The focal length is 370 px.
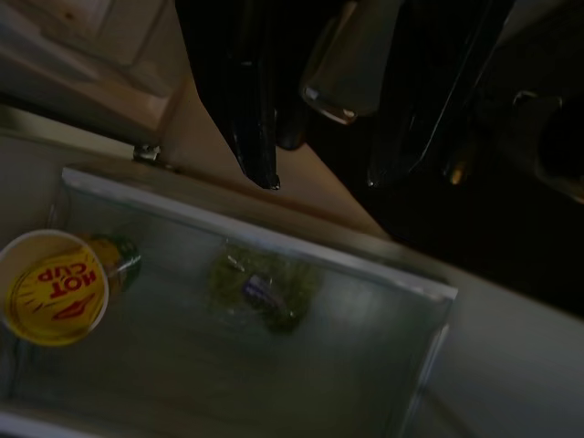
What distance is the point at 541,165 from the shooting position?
383mm

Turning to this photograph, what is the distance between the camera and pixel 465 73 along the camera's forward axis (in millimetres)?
65

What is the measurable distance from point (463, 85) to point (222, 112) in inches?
1.84

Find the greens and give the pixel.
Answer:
[260, 288]

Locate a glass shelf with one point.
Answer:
(255,235)

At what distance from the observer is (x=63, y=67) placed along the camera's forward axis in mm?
331

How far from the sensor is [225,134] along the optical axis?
83mm

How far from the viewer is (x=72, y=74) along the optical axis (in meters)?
0.344

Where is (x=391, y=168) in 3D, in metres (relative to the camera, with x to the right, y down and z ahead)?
(0.026, -0.012, 0.097)

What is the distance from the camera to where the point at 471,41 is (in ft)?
0.204

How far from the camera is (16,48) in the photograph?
28.0 centimetres

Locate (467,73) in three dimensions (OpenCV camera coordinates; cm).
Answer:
(3.1, -2.5, 6.5)

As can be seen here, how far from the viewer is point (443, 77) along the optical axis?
0.222 ft
